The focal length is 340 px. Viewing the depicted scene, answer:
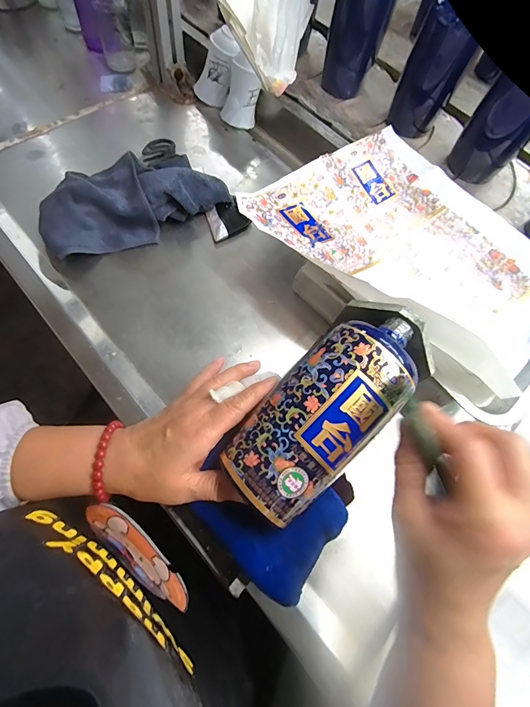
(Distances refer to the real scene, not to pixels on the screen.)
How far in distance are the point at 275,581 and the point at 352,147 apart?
0.506 meters

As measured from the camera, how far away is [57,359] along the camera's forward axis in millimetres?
992

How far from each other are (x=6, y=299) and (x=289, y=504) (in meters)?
1.167

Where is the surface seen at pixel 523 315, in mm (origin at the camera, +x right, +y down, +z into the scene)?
(303, -49, 427)

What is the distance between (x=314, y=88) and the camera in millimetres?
565

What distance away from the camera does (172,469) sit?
0.267 m

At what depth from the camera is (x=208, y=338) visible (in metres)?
0.402

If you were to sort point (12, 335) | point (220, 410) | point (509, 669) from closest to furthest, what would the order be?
point (220, 410) < point (509, 669) < point (12, 335)

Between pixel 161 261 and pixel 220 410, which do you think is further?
pixel 161 261

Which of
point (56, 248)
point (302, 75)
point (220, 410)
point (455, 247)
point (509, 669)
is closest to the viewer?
point (220, 410)

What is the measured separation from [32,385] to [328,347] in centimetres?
100.2

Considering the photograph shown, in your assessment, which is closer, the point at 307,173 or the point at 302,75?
the point at 307,173

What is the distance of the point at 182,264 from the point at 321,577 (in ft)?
1.432

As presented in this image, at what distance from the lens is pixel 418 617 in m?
0.201

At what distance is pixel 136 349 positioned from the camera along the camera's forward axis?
38.2cm

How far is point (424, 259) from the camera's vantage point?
1.426 feet

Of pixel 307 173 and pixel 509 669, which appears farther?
pixel 307 173

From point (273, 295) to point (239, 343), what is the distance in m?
0.085

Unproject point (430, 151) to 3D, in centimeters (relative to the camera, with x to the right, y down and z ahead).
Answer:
(26.7, -33.2, 55.4)

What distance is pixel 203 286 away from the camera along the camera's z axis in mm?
430

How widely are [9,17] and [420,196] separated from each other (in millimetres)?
842

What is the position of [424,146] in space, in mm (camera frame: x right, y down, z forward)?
(257, -340, 553)

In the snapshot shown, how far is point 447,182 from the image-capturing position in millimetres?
484
